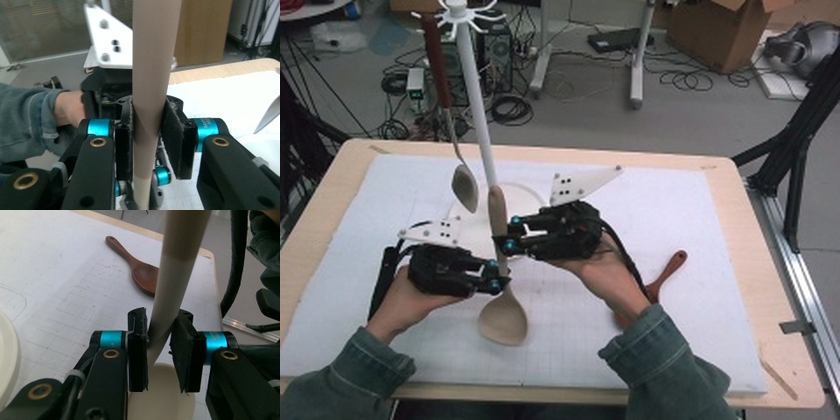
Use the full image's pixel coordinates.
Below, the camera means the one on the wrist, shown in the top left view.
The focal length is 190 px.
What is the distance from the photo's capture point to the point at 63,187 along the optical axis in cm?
6.1

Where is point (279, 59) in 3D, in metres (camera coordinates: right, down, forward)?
(0.881, -0.291, 1.255)

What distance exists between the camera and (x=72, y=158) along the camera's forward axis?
7.0cm

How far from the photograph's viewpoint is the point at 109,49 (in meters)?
0.155

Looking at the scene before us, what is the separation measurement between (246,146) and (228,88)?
0.195m

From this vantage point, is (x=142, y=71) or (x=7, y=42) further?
(x=7, y=42)

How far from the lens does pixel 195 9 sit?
1.668 meters

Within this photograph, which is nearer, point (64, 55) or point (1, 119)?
point (1, 119)

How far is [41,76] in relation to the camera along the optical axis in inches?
83.09

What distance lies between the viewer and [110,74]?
0.168m

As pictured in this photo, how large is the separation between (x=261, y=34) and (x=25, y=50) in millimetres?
2611

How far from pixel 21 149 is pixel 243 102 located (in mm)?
471

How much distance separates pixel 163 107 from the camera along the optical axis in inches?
3.60

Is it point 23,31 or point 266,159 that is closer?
point 266,159

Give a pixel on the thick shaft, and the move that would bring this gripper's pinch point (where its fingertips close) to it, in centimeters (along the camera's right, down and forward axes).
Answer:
[154, 66], offset (0.4, -2.2, -3.7)

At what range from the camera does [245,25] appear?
189.4cm

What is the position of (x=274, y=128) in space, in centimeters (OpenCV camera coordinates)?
(25.1, 4.3, 37.1)

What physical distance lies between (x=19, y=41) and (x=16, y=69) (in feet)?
1.232
